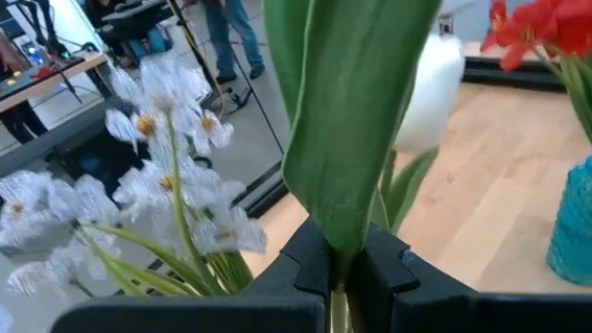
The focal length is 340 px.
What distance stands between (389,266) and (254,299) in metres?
0.039

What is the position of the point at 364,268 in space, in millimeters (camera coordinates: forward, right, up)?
(73, 15, -22)

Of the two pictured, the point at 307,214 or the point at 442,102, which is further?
the point at 307,214

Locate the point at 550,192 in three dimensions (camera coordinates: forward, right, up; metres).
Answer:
(0.414, 0.318, -0.033)

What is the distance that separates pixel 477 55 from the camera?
732mm

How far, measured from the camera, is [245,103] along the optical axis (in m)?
3.009

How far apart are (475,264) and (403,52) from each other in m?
0.377

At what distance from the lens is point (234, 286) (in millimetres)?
162

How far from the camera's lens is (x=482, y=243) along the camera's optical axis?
387 millimetres

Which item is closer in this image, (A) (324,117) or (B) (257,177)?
(A) (324,117)

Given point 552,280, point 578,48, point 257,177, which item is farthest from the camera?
point 257,177

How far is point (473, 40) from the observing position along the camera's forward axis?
86.34 inches

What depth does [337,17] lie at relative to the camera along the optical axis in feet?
0.214

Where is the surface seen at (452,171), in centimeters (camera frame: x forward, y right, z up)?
(48.9, 22.9, -0.8)

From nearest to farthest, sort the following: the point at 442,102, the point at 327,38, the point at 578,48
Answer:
1. the point at 327,38
2. the point at 442,102
3. the point at 578,48

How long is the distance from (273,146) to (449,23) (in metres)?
1.387

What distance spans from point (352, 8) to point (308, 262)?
5.0 centimetres

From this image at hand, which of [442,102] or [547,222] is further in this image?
[547,222]

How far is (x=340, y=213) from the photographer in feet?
0.261

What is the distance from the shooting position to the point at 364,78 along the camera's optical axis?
0.067 m

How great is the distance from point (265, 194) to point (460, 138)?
32.9 cm

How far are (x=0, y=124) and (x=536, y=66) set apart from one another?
3359 millimetres

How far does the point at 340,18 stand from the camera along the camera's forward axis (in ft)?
0.214
